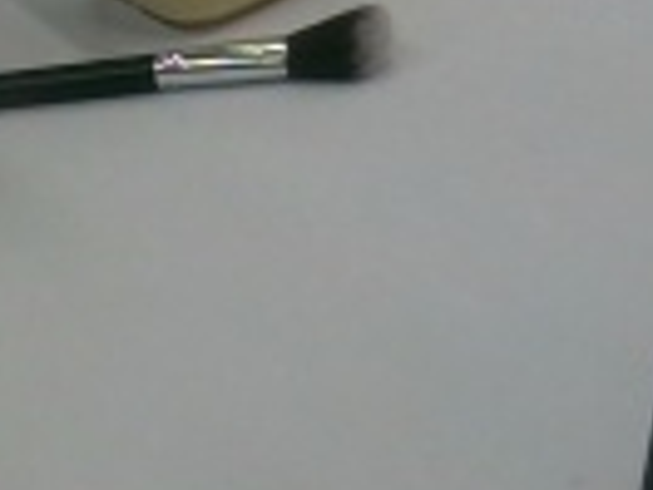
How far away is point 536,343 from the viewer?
26.8 centimetres

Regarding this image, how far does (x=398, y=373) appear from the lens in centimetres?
26.3

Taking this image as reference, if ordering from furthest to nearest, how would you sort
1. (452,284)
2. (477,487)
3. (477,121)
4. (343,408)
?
(477,121)
(452,284)
(343,408)
(477,487)

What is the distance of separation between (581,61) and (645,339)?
0.137 m

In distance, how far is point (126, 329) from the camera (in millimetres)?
284

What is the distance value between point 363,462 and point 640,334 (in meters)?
0.076

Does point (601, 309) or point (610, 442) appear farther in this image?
point (601, 309)

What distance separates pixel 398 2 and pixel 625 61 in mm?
93

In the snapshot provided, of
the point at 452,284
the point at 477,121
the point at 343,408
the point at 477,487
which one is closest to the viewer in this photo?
the point at 477,487

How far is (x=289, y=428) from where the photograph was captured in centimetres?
25.1

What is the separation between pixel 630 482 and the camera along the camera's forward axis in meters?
0.231

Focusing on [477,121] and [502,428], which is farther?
[477,121]

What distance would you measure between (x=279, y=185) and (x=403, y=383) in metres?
0.094

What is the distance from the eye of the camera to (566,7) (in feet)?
1.343

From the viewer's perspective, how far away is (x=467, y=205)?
12.45 inches

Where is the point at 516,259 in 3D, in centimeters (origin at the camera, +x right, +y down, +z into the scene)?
(4.9, 0.5, 29.4)

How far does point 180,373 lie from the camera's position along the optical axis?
26.8 cm

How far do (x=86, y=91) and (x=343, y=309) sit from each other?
152 mm

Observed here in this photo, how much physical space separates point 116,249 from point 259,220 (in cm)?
4.3

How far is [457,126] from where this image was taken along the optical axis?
351mm

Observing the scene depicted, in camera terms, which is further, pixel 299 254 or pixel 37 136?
pixel 37 136

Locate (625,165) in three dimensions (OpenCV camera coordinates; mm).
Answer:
(84, -21, 326)

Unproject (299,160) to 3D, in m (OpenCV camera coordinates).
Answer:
(-0.009, -0.026, 0.343)
